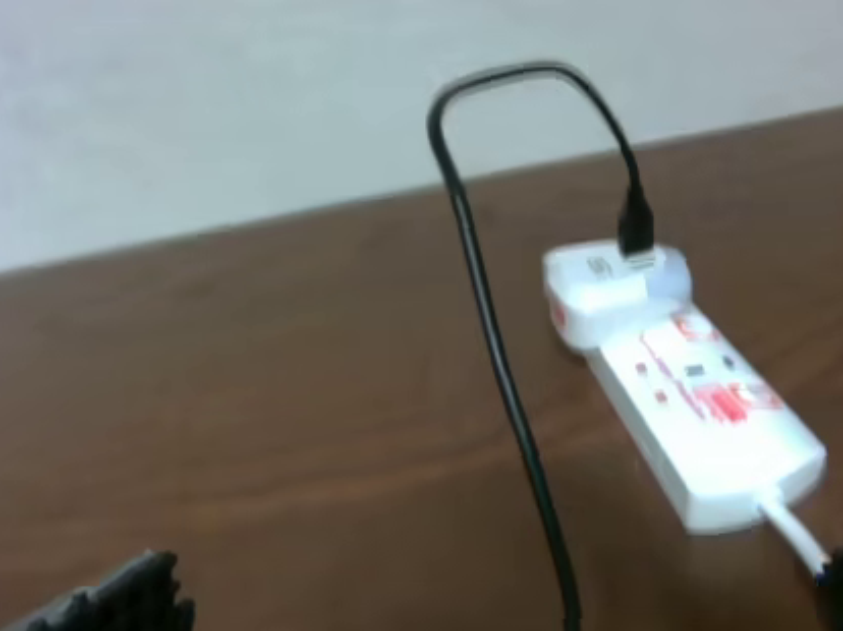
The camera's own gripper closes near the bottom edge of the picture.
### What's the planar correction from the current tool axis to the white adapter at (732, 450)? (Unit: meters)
0.099 to the right / 0.072 down

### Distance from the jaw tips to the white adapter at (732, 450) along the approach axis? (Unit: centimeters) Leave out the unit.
15.8

